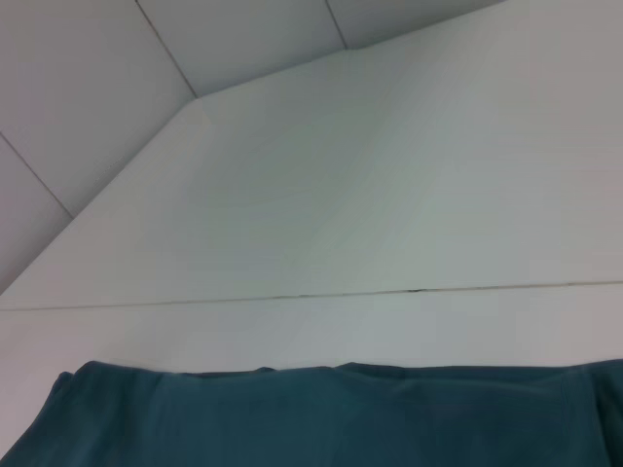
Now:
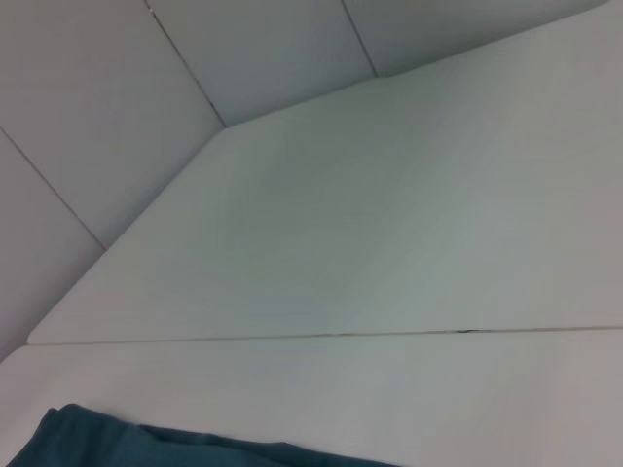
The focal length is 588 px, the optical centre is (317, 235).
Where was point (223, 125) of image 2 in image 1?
[194, 96]
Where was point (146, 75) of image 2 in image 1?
[115, 43]
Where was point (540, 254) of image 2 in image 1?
[490, 218]
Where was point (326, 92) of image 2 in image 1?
[297, 64]
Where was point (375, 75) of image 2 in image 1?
[345, 47]
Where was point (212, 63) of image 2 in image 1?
[183, 32]
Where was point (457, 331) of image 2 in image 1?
[409, 290]
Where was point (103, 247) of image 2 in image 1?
[71, 215]
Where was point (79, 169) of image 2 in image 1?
[46, 137]
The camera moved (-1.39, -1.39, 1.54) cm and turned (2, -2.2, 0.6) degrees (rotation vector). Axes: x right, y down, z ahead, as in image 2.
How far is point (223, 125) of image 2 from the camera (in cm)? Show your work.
Same point in image 1: (194, 96)
Lens distortion: small
Corrected for the turn = (194, 96) rotated by (-2, 2.2, -0.6) degrees = (217, 120)
Parallax in x = 217 − 223 = -6 px, too small to triangulate
Depth by eye ≈ 127.8 cm
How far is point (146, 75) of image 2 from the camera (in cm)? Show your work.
Same point in image 1: (115, 43)
Lens distortion: small
Corrected for the turn = (115, 43) rotated by (-2, 2.2, -0.6) degrees = (140, 70)
Parallax in x = 140 − 146 = -6 px, too small to triangulate
Depth by eye ≈ 114.1 cm
